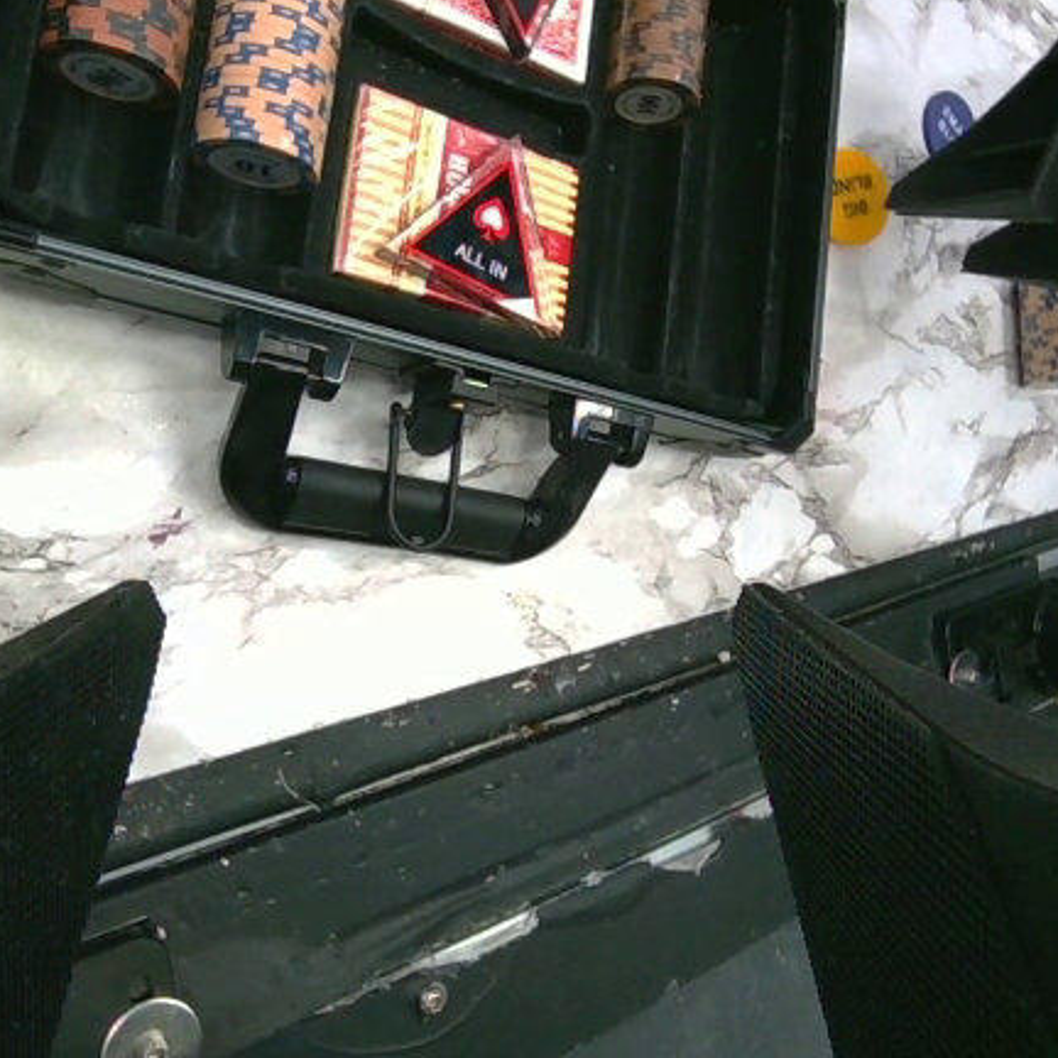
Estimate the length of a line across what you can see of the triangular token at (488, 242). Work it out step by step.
Actual size ≈ 4.8 cm
Edges: (445, 193), (537, 298)
Apparent size = √((537 − 445)² + (298 − 193)²) = 140 px
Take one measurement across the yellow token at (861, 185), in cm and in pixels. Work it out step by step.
Actual size ≈ 4.9 cm
Edges: (858, 244), (864, 152)
Apparent size = √((864 − 858)² + (244 − 152)²) = 92 px
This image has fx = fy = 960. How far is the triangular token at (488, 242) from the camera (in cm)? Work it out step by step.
Distance = focal length × actual size / apparent size = 960 × 4.8 / 140 = 32.9 cm
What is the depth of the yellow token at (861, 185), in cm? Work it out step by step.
Distance = focal length × actual size / apparent size = 960 × 4.9 / 92 = 51.1 cm
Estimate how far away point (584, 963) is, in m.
0.381
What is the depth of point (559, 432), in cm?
34.2
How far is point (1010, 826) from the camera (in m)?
0.073
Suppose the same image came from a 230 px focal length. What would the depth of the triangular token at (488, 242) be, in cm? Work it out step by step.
Distance = focal length × actual size / apparent size = 230 × 4.8 / 140 = 7.9 cm
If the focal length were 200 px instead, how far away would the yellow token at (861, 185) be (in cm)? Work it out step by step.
Distance = focal length × actual size / apparent size = 200 × 4.9 / 92 = 10.7 cm
